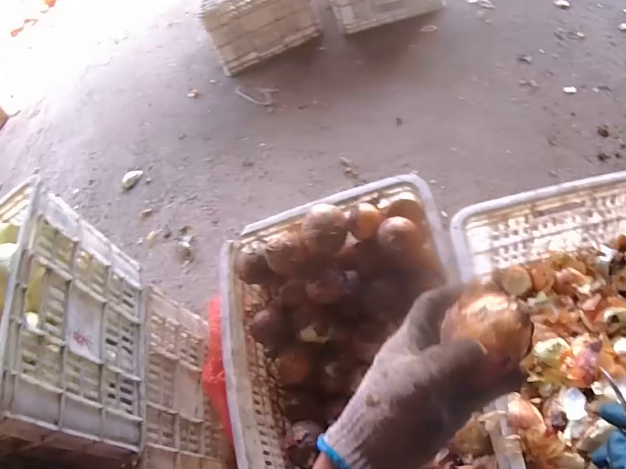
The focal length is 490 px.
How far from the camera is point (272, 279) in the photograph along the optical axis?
778 mm

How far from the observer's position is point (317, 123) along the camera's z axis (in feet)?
4.249

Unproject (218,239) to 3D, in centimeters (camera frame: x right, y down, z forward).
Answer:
(-23.4, 0.6, 117.9)

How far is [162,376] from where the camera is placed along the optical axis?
79.7cm

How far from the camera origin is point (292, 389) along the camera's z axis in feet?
2.543

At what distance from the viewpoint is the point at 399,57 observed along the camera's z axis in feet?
4.358

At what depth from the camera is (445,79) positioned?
1.239 meters

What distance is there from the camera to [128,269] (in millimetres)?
785

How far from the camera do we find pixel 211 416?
34.00 inches

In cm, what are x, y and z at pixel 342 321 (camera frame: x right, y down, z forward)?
(4.7, 14.1, 78.2)

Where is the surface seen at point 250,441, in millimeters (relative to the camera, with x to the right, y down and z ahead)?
(-101, 280, 638)

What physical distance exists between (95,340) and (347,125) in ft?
2.748

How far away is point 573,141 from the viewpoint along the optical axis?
986 millimetres
